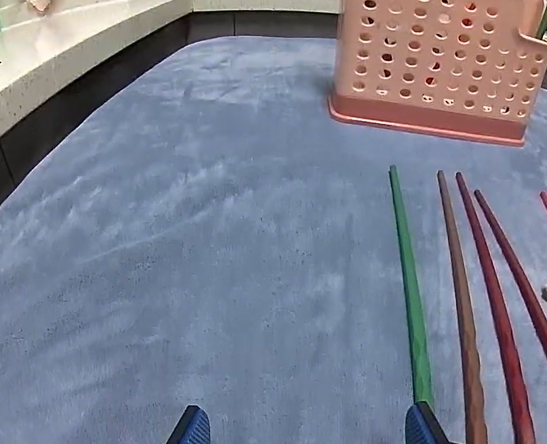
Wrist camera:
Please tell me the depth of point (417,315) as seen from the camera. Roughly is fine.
18 centimetres
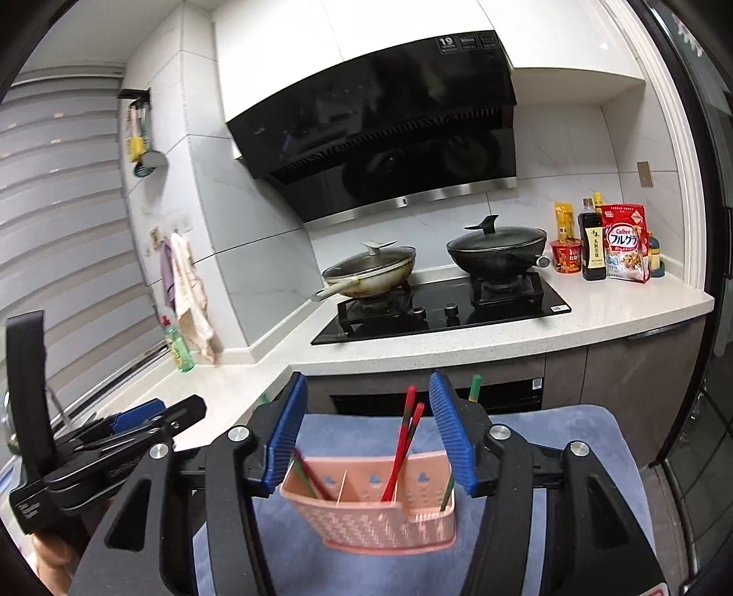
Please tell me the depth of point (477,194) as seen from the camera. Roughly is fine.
99 centimetres
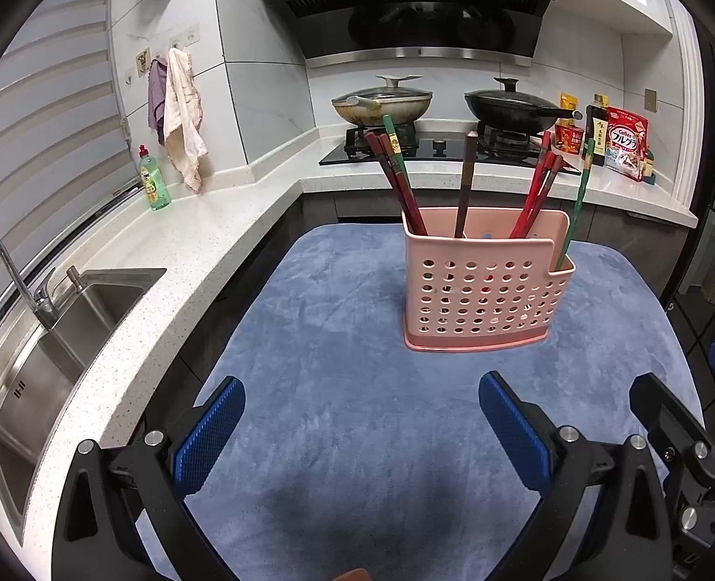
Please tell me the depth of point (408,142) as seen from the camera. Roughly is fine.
81 centimetres
